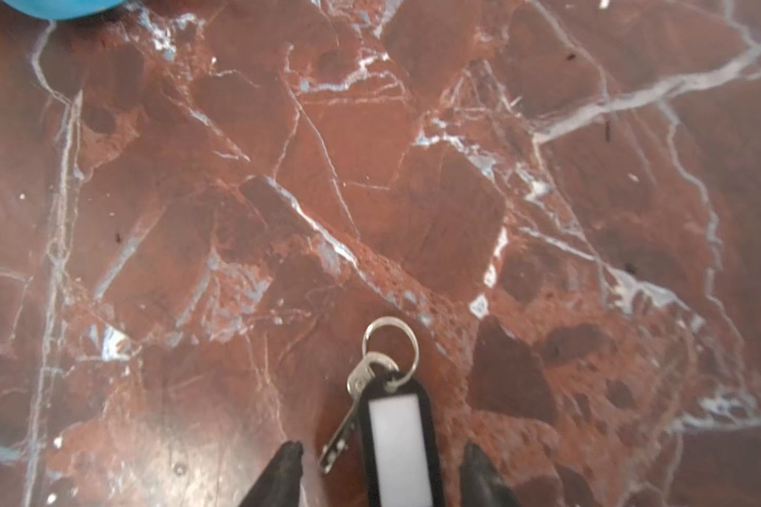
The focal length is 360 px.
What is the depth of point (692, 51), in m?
0.12
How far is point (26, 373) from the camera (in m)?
0.12
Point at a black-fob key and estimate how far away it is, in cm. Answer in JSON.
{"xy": [396, 423], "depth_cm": 10.4}
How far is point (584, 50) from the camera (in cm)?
12.2
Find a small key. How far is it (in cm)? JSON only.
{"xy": [362, 375], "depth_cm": 10.9}
